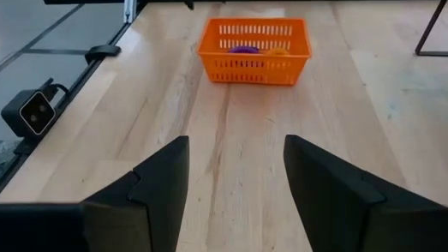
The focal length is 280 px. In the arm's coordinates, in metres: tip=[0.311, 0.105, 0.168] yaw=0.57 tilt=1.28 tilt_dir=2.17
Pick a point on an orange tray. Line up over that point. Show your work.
Orange tray: pixel (268, 33)
Where the gripper would land: below the image
Error right in the image: about 0.071 m
Error up in the image: about 0.342 m
Image right, in the arm's axes = (cos(yaw), sin(yaw)) = (cos(0.57), sin(0.57)) = (0.842, 0.540)
Image up, in the arm's axes = (-sin(yaw), cos(yaw)) = (-0.540, 0.842)
Move = error right * image right + error up * image up = 0.071 * (0.842, 0.540) + 0.342 * (-0.540, 0.842) = (-0.125, 0.326) m
Goal = tip + move = (0.311, 0.105) + (-0.125, 0.326) = (0.186, 0.431) m
Distance to move = sqrt((-0.125)^2 + 0.326^2) = 0.349 m
Already lined up (within 0.02 m)? 0.349 >= 0.02, so no
